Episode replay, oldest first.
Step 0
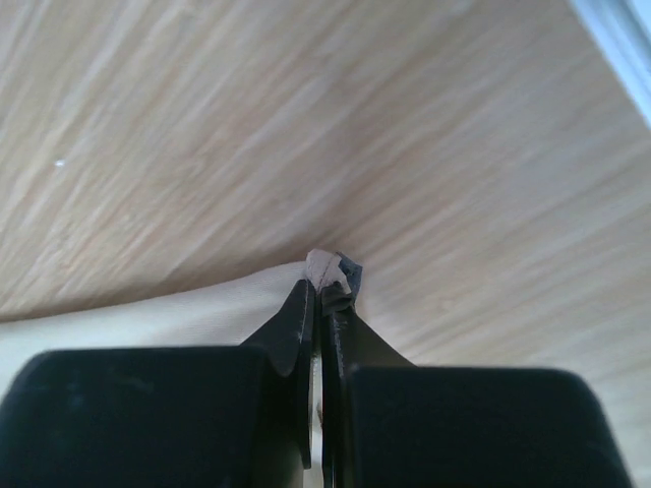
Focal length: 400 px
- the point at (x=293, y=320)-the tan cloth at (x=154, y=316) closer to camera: point at (x=293, y=320)
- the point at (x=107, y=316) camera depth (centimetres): 21.0
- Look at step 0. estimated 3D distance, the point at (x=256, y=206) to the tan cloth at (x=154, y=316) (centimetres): 8.6
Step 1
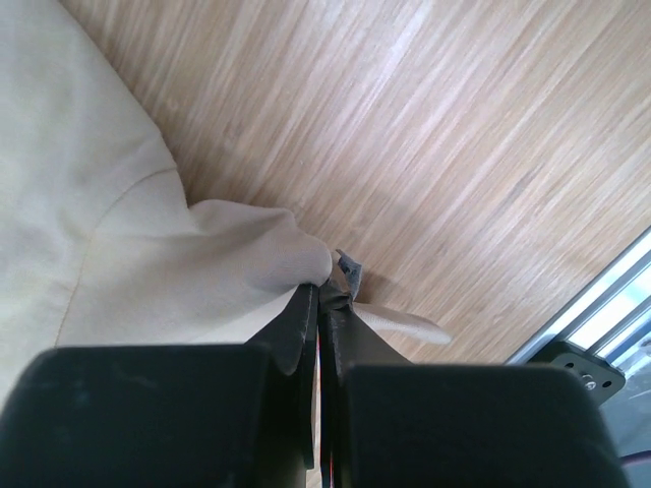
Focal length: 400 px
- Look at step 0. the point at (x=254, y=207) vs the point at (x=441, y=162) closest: point at (x=441, y=162)
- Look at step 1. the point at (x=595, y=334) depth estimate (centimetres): 24.4
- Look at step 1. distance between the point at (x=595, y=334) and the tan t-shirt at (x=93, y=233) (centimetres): 28.3
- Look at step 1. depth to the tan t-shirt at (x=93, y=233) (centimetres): 16.7
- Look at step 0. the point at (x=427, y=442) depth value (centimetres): 3.0
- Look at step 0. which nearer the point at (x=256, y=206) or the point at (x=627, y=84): point at (x=627, y=84)
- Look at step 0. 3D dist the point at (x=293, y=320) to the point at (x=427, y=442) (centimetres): 7.4
